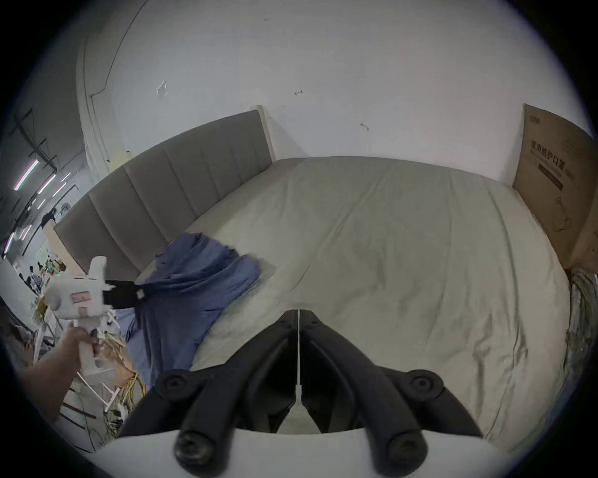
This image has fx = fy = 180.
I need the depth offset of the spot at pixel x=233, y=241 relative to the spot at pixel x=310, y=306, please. 0.19 m
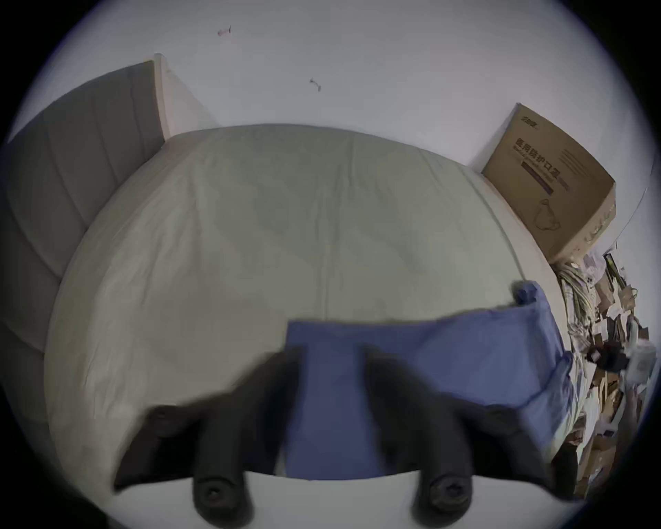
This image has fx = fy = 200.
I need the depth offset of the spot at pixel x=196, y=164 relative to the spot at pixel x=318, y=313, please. 0.15 m
